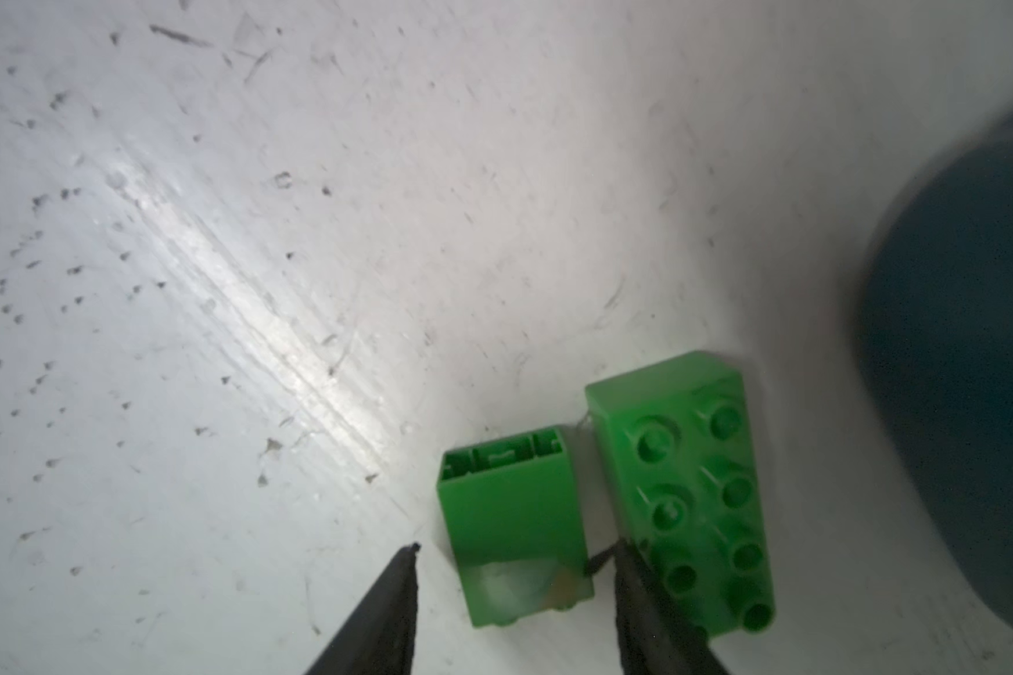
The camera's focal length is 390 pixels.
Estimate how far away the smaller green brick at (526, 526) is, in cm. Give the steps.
Actual size: about 3.1 cm
Edge pixels: (451, 543), (580, 514)
Size in pixels = sqrt((580 - 451)^2 + (543 - 514)^2) = 132 px
Depth = focal length * actual size / size in pixels = 390 * 3.1 / 132 = 9.2 cm
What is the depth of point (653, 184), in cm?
9.4
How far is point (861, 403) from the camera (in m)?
0.11
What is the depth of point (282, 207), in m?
0.09
